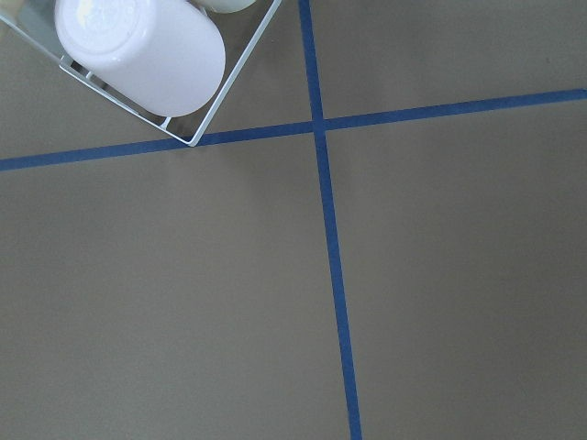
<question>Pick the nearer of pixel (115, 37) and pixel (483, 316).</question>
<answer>I'd say pixel (115, 37).</answer>
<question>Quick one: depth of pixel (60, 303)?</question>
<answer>The camera is 38.2 centimetres from pixel (60, 303).</answer>
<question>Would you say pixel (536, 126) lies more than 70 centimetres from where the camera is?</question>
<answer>no</answer>
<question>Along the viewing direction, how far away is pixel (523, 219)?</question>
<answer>Pixel (523, 219) sits about 37.7 centimetres away.</answer>
